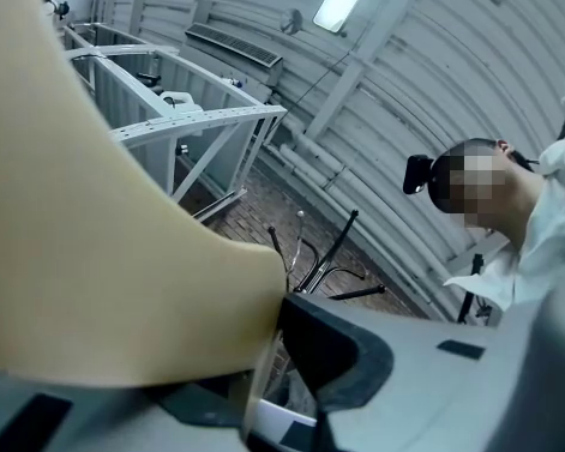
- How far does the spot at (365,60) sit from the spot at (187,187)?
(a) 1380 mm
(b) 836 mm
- (a) 1380 mm
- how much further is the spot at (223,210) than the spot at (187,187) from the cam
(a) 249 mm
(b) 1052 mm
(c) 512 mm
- (c) 512 mm
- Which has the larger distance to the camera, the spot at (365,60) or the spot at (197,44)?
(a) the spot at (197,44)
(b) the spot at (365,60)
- (a) the spot at (197,44)
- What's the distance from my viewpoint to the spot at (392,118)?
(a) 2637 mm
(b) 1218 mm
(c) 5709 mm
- (b) 1218 mm
